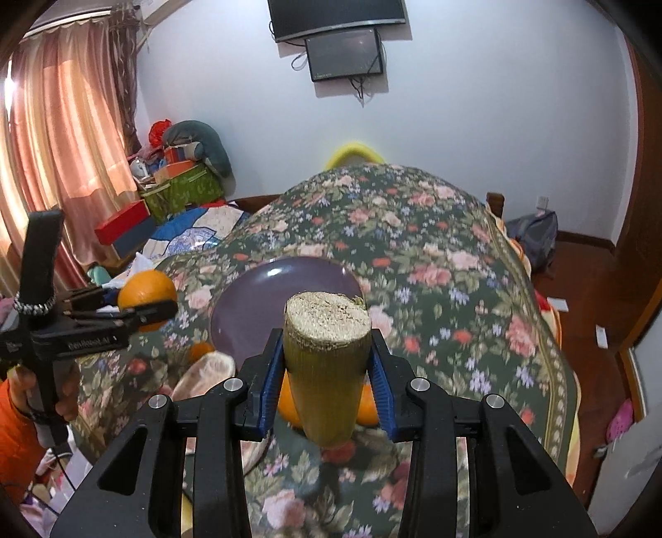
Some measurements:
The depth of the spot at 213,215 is 104.8 centimeters.
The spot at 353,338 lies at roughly 9.1 centimeters from the camera.
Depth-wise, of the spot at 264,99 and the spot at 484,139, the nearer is the spot at 484,139.
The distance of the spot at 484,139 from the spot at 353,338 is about 155.2 centimeters.
